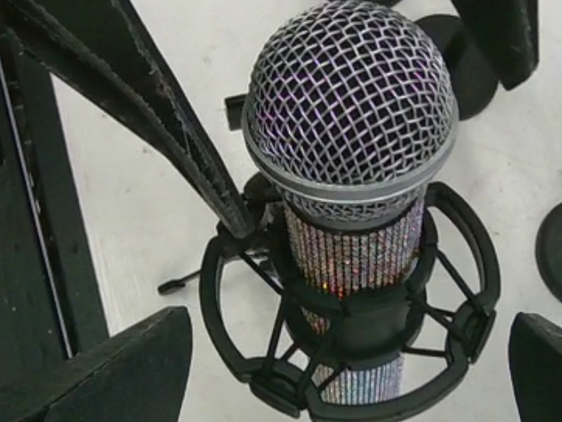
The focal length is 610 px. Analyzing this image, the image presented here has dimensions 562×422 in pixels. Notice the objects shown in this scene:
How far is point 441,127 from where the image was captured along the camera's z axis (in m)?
0.14

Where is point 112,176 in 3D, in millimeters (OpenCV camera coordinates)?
(-146, -30, 564)

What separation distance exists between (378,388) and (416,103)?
0.361 feet

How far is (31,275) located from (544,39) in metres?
0.54

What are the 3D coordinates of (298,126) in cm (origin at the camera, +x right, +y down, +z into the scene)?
(0.4, -1.8, 13.5)

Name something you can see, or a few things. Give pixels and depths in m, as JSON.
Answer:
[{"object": "microphone", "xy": [353, 112], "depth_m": 0.132}]

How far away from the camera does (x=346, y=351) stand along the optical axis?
0.19 metres

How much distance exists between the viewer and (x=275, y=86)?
0.14 meters

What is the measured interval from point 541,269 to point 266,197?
43.3 centimetres

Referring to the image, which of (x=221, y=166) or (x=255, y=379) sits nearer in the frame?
(x=221, y=166)

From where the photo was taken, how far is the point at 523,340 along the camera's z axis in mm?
130

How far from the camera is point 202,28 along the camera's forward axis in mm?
604

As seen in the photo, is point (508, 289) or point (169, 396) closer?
point (169, 396)

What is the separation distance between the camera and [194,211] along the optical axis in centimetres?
55.5

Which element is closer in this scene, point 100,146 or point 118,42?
point 118,42

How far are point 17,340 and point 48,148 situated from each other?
0.556 ft

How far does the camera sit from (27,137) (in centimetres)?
57.8

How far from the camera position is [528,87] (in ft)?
1.95
